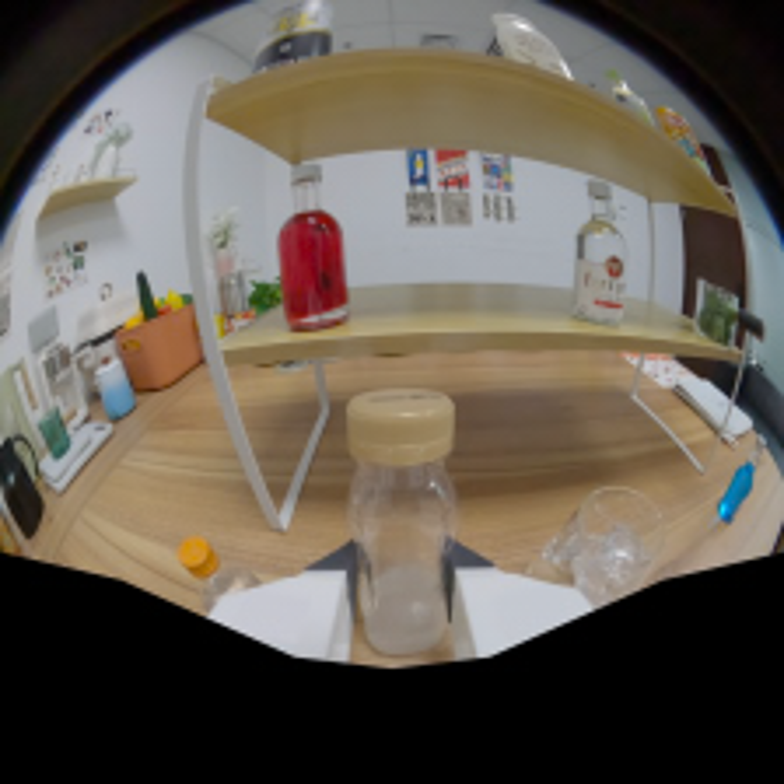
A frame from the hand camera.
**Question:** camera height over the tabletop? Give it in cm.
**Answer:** It's 20.3cm up.

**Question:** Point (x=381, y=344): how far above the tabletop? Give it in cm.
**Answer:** It's 15.5cm up.

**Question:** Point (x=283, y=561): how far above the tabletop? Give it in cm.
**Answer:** It's 0.0cm up.

